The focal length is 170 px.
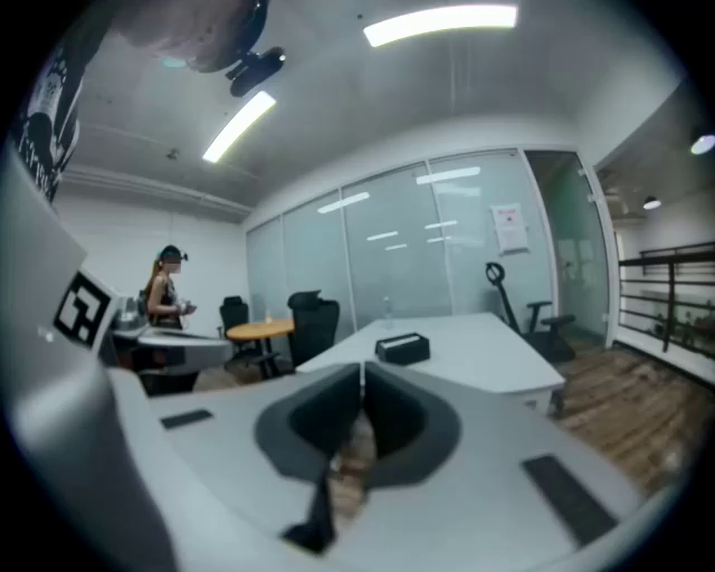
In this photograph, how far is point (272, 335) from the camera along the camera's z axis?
1.525 meters

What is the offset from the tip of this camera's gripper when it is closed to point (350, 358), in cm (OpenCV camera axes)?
(-5.0, 31.4, 66.8)

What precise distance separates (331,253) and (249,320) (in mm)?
2290

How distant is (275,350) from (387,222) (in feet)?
8.871

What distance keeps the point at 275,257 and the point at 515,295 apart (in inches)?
125.21

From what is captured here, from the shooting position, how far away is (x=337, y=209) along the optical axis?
2041mm

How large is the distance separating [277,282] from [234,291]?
3.768ft

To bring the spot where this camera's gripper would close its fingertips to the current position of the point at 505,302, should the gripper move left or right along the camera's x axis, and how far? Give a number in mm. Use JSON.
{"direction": "right", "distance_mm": 986}

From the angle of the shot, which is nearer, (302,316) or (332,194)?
(302,316)

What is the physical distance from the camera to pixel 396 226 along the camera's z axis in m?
1.747

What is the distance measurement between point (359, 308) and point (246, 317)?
2.308 meters

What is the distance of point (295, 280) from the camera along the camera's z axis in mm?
2348

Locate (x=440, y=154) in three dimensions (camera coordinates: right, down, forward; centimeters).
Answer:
(86.3, -140.5, 148.5)

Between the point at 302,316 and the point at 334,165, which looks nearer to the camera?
the point at 302,316

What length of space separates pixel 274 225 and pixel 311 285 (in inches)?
51.71

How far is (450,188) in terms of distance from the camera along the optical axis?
149.4 cm

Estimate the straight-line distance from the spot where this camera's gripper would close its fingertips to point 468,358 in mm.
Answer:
685

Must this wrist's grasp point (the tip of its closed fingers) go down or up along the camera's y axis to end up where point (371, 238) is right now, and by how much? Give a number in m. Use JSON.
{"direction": "up", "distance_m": 0.554}

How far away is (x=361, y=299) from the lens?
1.931 meters

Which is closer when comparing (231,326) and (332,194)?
(332,194)

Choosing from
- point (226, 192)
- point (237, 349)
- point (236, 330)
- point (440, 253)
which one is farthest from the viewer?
point (226, 192)

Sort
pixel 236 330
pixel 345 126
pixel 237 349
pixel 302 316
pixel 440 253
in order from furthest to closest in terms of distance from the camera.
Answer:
pixel 237 349 > pixel 345 126 > pixel 236 330 > pixel 440 253 > pixel 302 316

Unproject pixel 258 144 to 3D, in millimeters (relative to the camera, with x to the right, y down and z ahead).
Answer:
(-1783, -2382, 2141)

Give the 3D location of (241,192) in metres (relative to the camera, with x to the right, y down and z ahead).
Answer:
(-2.661, -1.994, 3.000)

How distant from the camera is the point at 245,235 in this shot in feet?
9.724

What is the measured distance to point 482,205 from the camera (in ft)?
4.514

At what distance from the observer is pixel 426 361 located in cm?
63.6
